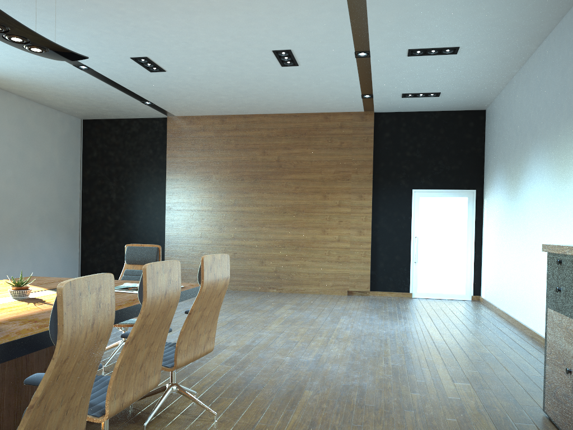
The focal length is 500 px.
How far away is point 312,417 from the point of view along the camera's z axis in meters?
3.43

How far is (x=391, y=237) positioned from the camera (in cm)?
997

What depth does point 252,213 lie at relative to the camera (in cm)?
1042

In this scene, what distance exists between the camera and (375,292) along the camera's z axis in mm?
10013

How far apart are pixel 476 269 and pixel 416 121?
10.3 ft

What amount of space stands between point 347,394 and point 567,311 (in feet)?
5.60

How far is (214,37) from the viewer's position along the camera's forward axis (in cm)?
628

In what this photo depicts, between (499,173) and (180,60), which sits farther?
(499,173)

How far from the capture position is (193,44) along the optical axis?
6525 millimetres

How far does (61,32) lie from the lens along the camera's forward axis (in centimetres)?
620

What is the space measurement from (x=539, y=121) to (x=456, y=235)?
379cm

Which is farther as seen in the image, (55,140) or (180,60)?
(55,140)

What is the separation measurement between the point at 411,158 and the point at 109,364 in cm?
723

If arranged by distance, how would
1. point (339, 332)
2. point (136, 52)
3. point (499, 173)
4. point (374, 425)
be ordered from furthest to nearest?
point (499, 173) → point (136, 52) → point (339, 332) → point (374, 425)

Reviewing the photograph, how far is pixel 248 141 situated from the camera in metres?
10.4

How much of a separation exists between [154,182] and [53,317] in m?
9.78

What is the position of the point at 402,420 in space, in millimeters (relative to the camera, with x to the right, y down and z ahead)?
(795, 1258, 3413)

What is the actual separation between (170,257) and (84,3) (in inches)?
243

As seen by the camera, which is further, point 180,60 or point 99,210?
point 99,210

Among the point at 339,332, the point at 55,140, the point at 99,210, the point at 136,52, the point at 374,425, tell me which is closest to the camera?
the point at 374,425

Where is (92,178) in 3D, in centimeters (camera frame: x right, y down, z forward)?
(-439, -135, 1123)

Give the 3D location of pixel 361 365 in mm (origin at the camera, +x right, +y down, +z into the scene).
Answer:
(725, 1236, 4811)

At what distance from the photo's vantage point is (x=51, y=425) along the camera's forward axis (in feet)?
5.46
